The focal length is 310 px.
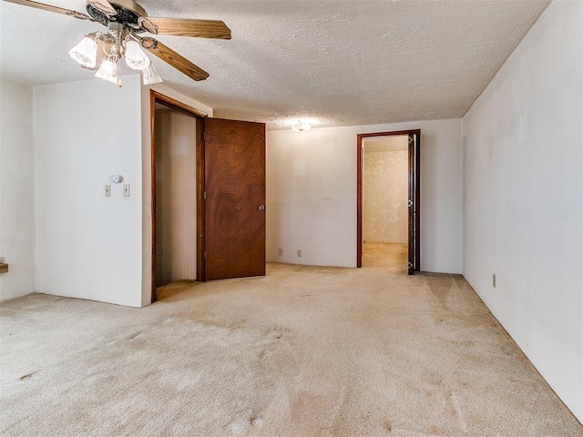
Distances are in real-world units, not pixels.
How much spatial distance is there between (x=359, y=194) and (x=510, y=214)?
8.22 ft

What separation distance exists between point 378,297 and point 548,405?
1.77 m

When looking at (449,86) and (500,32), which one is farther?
(449,86)

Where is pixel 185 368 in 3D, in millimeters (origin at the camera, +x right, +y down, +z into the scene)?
(-636, 899, 1856)

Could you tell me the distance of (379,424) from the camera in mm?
1385

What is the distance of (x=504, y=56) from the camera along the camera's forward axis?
2.34 m

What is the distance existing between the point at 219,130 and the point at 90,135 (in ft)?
4.50

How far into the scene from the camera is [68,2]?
67.6 inches

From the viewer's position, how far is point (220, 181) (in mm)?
3871

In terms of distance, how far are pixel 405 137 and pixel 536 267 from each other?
4508mm

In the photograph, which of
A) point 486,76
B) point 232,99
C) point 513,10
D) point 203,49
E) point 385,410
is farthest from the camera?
point 232,99

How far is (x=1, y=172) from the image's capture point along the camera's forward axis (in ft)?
10.1

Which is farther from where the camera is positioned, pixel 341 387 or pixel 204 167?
pixel 204 167

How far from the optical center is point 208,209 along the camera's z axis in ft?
12.6

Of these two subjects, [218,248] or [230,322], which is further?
[218,248]

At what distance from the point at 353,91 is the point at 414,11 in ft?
4.53

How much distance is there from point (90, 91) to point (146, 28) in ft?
6.31

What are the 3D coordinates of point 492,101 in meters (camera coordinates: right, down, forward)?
(1.80, -1.05, 2.78)

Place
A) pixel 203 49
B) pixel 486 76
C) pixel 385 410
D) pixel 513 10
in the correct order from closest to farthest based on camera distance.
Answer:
pixel 385 410, pixel 513 10, pixel 203 49, pixel 486 76

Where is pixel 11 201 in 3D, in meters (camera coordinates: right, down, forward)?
(-2.85, -0.17, 3.15)

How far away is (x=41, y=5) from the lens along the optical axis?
4.58 ft

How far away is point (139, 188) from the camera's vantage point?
2.91 m

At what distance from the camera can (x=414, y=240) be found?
4348mm
